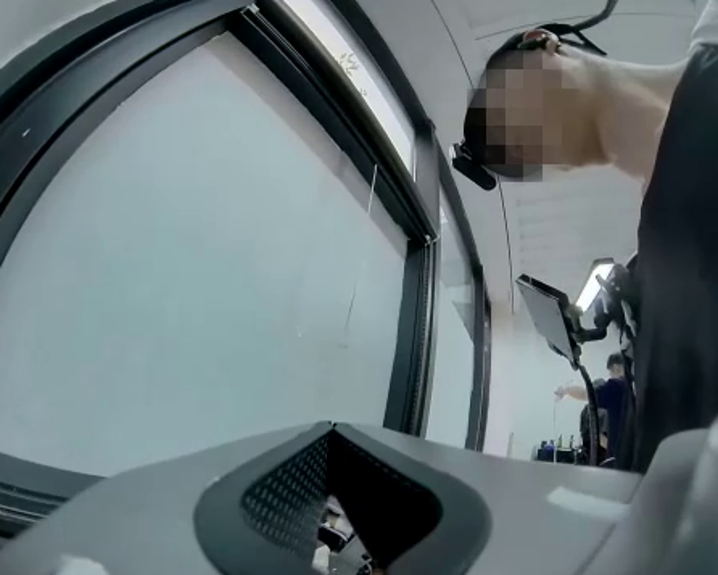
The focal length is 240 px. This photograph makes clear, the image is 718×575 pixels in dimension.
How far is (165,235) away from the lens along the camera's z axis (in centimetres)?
24.7

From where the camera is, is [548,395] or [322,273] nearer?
[322,273]

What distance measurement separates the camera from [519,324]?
347.5cm

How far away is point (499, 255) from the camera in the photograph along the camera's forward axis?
2722mm

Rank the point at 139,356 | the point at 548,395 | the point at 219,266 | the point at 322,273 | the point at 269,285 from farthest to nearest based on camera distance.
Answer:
the point at 548,395, the point at 322,273, the point at 269,285, the point at 219,266, the point at 139,356

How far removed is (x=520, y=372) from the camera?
315.8cm

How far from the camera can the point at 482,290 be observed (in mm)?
2919

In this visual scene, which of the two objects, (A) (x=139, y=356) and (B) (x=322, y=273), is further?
(B) (x=322, y=273)

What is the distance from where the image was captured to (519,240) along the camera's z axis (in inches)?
97.66

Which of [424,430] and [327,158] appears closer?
[327,158]

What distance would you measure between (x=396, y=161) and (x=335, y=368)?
0.551 m

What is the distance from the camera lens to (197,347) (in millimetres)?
267

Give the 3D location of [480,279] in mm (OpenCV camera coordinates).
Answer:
(1557, -119, 2993)

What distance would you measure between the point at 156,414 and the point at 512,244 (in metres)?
3.121

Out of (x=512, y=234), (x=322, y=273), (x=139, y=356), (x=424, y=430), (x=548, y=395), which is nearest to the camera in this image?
(x=139, y=356)

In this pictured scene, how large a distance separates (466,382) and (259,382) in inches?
86.58

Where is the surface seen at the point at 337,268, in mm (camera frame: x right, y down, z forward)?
(-48, -44, 539)

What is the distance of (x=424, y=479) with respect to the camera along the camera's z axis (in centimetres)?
5.9

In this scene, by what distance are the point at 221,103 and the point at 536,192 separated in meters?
2.468

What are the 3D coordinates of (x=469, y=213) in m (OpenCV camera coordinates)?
(1.074, -0.727, 2.265)

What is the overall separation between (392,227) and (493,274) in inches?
111.43

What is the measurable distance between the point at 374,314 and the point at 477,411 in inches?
90.78

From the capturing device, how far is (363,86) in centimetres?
100.1
